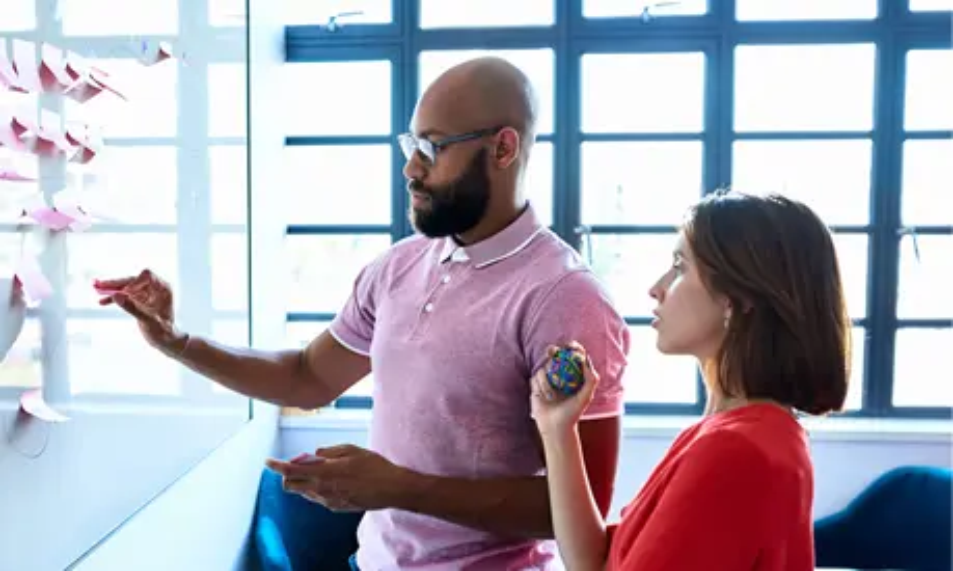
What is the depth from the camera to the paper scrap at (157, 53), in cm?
181.3
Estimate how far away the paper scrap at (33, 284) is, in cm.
132.3
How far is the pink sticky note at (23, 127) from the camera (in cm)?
126.0
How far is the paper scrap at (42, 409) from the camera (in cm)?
134.6
